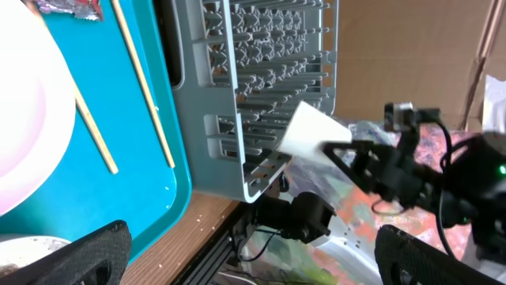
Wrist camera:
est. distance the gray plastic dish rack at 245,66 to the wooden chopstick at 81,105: 291 mm
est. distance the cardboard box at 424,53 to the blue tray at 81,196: 883 mm
